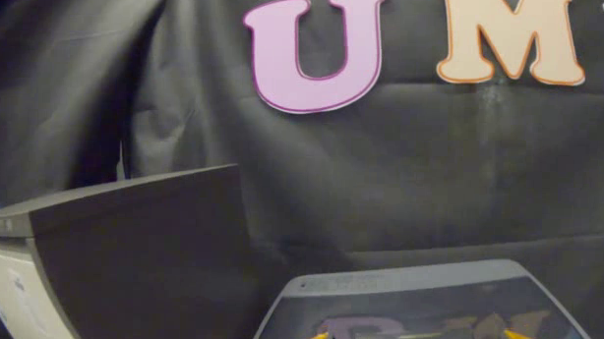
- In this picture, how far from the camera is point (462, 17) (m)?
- Around 0.500 meters.
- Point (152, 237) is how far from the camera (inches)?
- Its depth is about 9.3 inches.
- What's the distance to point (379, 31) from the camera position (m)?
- Depth: 0.553 meters.
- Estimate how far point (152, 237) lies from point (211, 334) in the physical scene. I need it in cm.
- I get 13.4 centimeters.
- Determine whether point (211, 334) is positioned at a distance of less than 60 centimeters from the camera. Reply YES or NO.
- YES
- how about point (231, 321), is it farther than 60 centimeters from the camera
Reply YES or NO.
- NO
